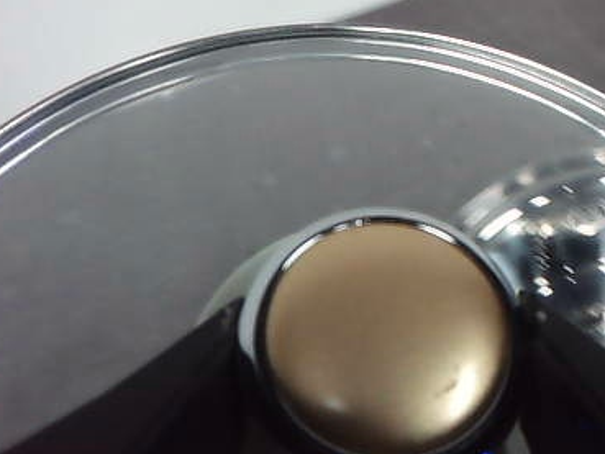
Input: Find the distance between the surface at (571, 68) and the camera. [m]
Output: The depth is 0.656 meters.
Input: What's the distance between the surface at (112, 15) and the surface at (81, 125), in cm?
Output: Just about 58.8 centimeters.
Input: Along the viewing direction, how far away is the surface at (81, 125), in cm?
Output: It's 17.9 centimeters away.
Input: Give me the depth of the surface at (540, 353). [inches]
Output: Roughly 4.2 inches.
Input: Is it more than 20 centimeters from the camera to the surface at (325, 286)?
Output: No.
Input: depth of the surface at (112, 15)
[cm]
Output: I'd estimate 72.4 centimeters.
